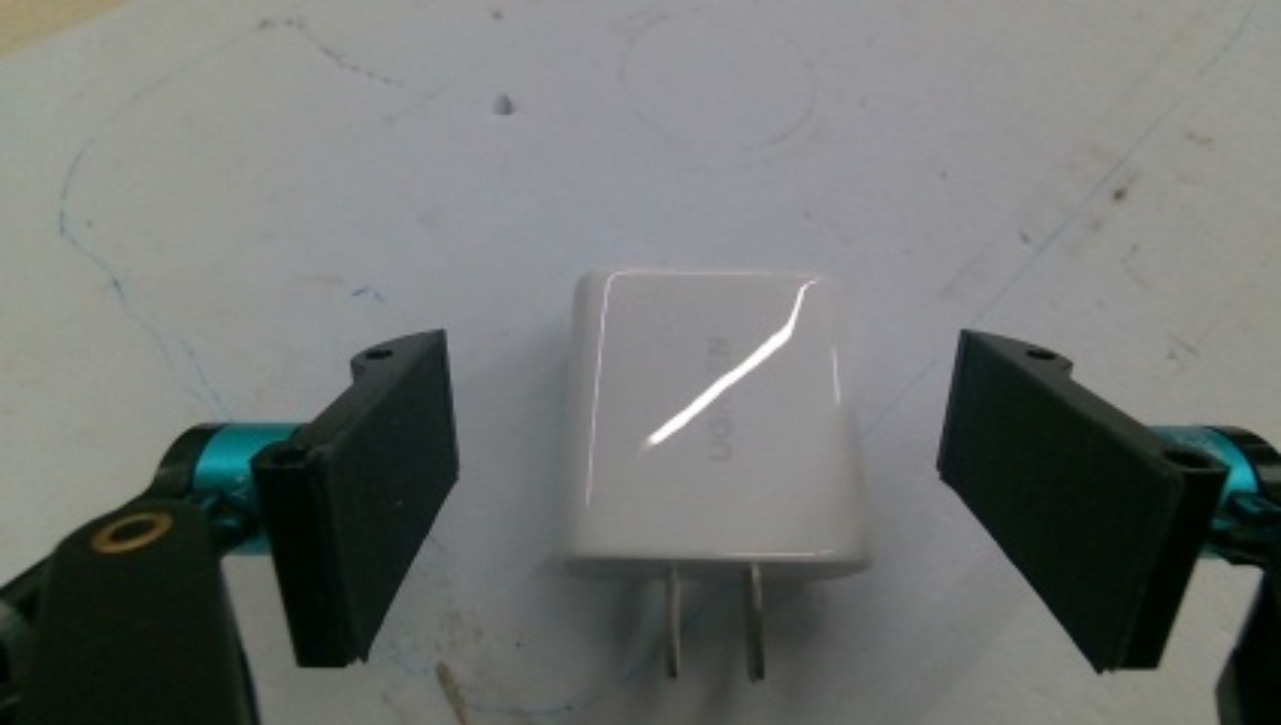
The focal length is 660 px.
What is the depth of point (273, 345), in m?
0.128
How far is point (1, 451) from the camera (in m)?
0.118
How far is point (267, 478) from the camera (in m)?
0.065
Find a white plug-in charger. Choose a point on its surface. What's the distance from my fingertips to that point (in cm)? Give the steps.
Where the fingertips would meet: pixel (696, 406), depth ≈ 11.4 cm
White plug-in charger: pixel (714, 421), depth ≈ 10.1 cm
Ahead = object depth - fingertip depth = 10.1 - 11.4 = -1.3 cm
Right of the fingertips ≈ 0.2 cm
Down from the fingertips ≈ 0.2 cm
Distance = √(ahead² + right² + down²) = √((-1.3)² + 0.2² + 0.2²) = 1.3 cm
